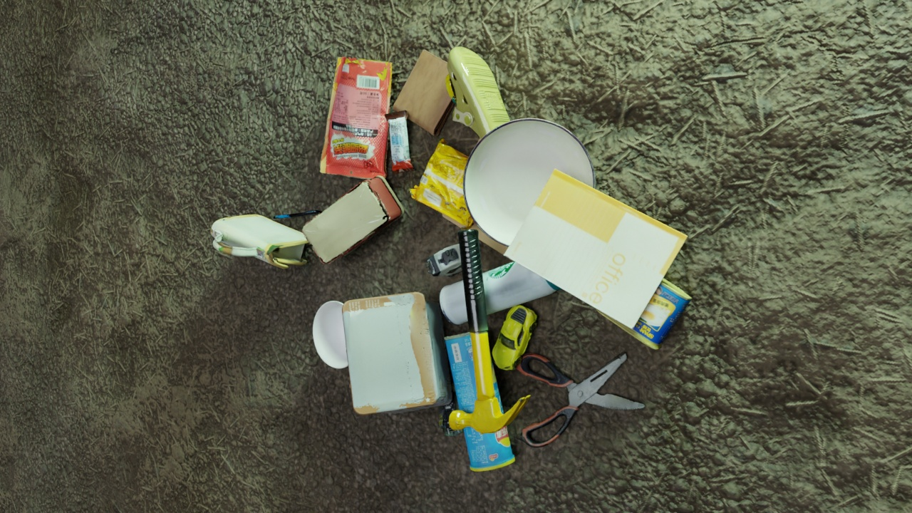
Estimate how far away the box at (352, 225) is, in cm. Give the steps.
Edges: (312, 248), (394, 191)
Real size ≈ 17.3 cm
Size in the image = sqrt((394 - 312)^2 + (248 - 191)^2) = 100 px
Focal length ≈ 650 px
Distance = focal length * real size / size in the image = 650 * 17.3 / 100 = 112.5 cm
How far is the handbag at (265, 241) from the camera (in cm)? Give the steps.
Edges: (211, 227), (304, 248)
Real size ≈ 17.6 cm
Size in the image = sqrt((304 - 211)^2 + (248 - 227)^2) = 95 px
Distance = focal length * real size / size in the image = 650 * 17.6 / 95 = 120.4 cm
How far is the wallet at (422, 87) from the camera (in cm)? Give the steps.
Edges: (446, 61), (413, 122)
Real size ≈ 11.8 cm
Size in the image = sqrt((446 - 413)^2 + (122 - 61)^2) = 69 px
Distance = focal length * real size / size in the image = 650 * 11.8 / 69 = 111.2 cm
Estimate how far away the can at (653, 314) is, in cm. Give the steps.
Edges: (600, 313), (655, 349)
Real size ≈ 9.1 cm
Size in the image = sqrt((655 - 600)^2 + (349 - 313)^2) = 66 px
Distance = focal length * real size / size in the image = 650 * 9.1 / 66 = 89.6 cm
